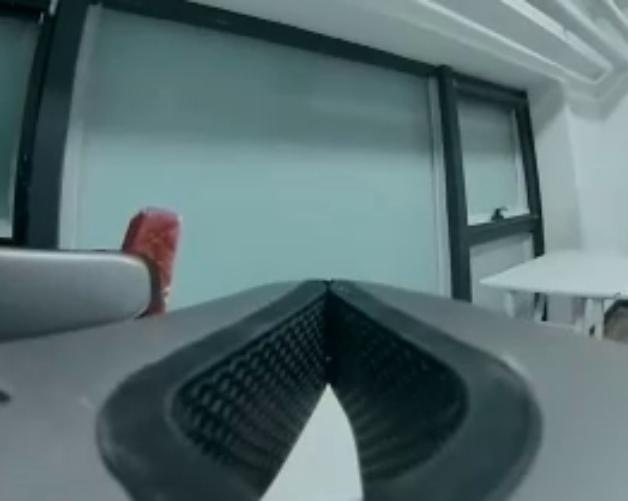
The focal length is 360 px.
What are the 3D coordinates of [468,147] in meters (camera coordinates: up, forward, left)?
(0.521, 1.842, -0.854)

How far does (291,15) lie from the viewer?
1072 millimetres

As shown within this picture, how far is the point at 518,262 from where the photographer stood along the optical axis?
2180mm

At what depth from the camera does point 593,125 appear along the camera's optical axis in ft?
7.459

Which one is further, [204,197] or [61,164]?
[204,197]

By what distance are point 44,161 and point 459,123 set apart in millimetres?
1699

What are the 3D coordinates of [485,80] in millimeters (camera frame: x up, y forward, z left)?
(926, 1815, -1018)

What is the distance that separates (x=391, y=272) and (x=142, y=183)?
3.511ft

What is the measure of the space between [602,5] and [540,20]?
35.0 centimetres

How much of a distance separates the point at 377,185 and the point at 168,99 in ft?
2.993

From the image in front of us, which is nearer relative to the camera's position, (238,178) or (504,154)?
(238,178)

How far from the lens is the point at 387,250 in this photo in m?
1.594

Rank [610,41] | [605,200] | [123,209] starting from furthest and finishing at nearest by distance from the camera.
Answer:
[605,200] → [610,41] → [123,209]

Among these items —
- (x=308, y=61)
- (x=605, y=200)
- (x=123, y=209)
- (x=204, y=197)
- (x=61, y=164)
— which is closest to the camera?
(x=61, y=164)

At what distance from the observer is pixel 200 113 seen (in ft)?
3.622

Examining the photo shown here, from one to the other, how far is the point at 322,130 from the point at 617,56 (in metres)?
2.359

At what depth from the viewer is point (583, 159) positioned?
2064mm

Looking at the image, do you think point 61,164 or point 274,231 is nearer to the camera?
point 61,164

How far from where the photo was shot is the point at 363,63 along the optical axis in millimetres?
1418

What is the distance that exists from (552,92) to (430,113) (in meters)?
0.999

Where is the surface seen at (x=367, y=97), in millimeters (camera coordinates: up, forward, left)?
(649, 1457, -238)

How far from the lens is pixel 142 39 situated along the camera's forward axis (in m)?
0.956

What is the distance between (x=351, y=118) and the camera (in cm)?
142.2
